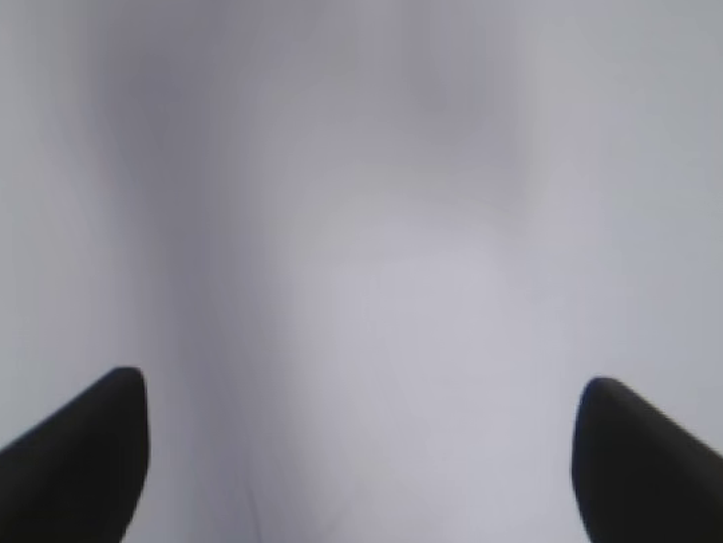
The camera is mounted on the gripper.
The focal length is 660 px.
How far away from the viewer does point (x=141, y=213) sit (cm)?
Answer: 25.3 cm.
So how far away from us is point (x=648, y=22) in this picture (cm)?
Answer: 22.4 cm.
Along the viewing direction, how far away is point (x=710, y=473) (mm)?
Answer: 89 mm.
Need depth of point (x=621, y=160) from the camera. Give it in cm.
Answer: 23.5 cm.
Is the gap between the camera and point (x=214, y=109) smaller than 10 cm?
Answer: No.
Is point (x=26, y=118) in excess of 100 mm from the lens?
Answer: Yes.
